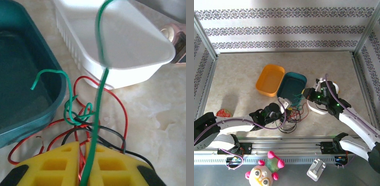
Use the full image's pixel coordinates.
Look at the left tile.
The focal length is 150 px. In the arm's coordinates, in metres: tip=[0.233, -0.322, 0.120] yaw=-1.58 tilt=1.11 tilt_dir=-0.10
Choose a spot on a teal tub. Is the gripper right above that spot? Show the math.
Teal tub: pixel (52, 104)
Spot straight below the gripper: (65, 177)
Offset right in the picture ≈ -0.024 m
Offset up in the picture ≈ 0.057 m
Picture right, in the arm's axes = (cos(yaw), sin(yaw)) = (cos(-1.58), sin(-1.58)) = (-0.009, -1.000)
Picture up, in the arm's axes = (-sin(yaw), cos(yaw)) = (1.000, -0.009)
Move = offset right × picture right + offset up × picture up = -0.024 × (-0.009, -1.000) + 0.057 × (1.000, -0.009) = (0.057, 0.023) m
Goal = tip + move = (0.233, -0.322) + (0.057, 0.023) = (0.290, -0.299) m
Distance to move = √(0.057² + 0.023²) = 0.061 m
Lined up (within 0.02 m)? 0.061 ≥ 0.02, so no
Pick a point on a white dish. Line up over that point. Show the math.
White dish: pixel (130, 42)
Spot straight below the gripper: (65, 177)
Offset right in the picture ≈ 0.126 m
Offset up in the picture ≈ 0.268 m
Picture right, in the arm's axes = (cos(yaw), sin(yaw)) = (cos(-1.58), sin(-1.58)) = (-0.009, -1.000)
Picture up, in the arm's axes = (-sin(yaw), cos(yaw)) = (1.000, -0.009)
Move = offset right × picture right + offset up × picture up = 0.126 × (-0.009, -1.000) + 0.268 × (1.000, -0.009) = (0.267, -0.128) m
Goal = tip + move = (0.233, -0.322) + (0.267, -0.128) = (0.500, -0.450) m
Distance to move = √(0.267² + (-0.128)²) = 0.296 m
Already lined up (within 0.02 m)? 0.296 ≥ 0.02, so no
